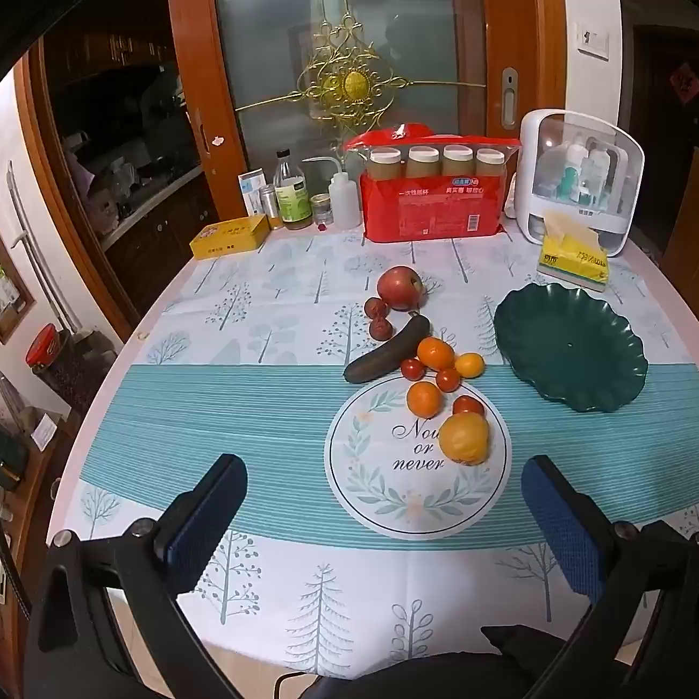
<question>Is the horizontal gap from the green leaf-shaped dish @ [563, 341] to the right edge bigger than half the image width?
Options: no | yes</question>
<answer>no</answer>
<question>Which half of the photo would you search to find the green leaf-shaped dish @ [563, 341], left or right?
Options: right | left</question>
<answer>right</answer>
